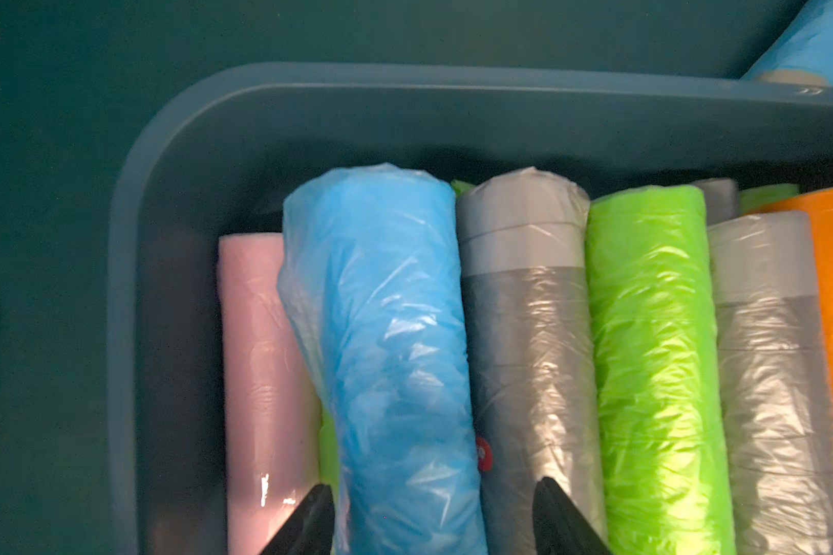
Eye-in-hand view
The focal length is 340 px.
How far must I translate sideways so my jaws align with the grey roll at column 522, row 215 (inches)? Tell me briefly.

Around 1 in to the right.

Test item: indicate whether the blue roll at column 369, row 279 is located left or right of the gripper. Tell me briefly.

Hmm, left.

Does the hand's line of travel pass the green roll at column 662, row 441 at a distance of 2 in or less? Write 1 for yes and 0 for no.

0

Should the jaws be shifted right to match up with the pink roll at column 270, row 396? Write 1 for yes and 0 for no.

0

